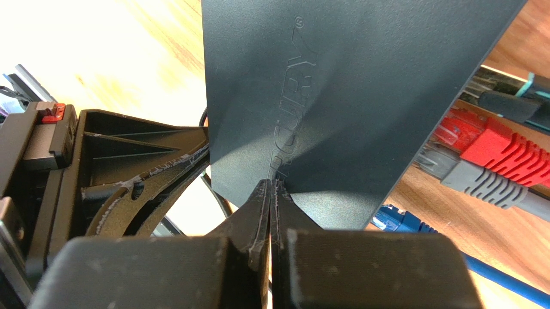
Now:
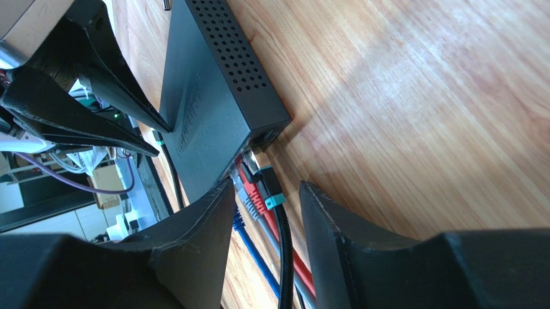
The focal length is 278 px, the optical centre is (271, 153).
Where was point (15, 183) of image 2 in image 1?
out of view
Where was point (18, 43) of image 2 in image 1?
out of view
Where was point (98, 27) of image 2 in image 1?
moved
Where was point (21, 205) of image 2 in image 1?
out of view
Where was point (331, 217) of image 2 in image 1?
on the gripper
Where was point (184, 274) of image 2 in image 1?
on the gripper
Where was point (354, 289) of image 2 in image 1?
on the gripper
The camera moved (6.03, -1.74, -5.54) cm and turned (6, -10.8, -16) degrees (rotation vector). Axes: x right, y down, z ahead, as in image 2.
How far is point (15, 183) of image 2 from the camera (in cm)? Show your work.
Match in image 1: out of view, so can't triangulate
Depth ~ 355.2 cm
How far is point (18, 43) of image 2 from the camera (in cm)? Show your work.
Match in image 1: out of view, so can't triangulate
Depth ~ 11.9 cm
